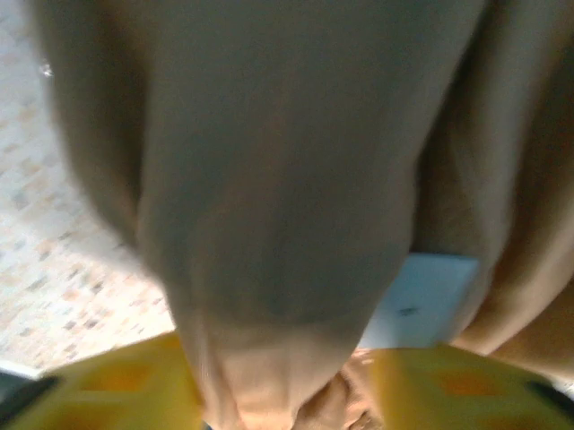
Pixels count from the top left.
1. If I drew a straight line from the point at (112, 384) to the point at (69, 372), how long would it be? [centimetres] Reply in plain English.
roughly 0.9 centimetres
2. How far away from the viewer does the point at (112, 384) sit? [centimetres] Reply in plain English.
It's roughly 7.0 centimetres from the lens.
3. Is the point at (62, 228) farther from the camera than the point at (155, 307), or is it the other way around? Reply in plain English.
Farther: the point at (155, 307)
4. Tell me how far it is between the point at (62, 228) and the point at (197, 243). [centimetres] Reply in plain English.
5.0 centimetres or so.
